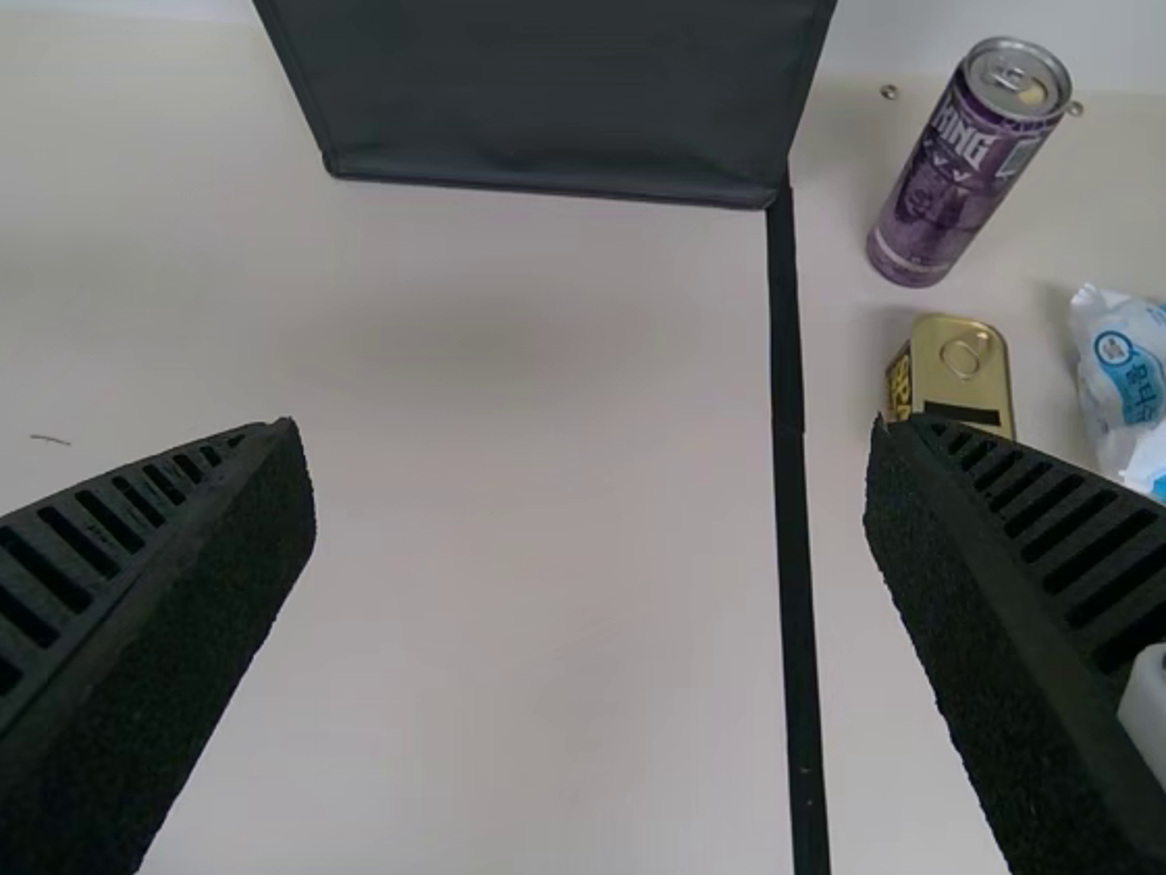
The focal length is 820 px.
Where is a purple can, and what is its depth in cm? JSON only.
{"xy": [1009, 92], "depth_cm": 39.4}
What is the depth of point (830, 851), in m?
0.382
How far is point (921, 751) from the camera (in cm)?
40.3
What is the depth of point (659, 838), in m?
0.379
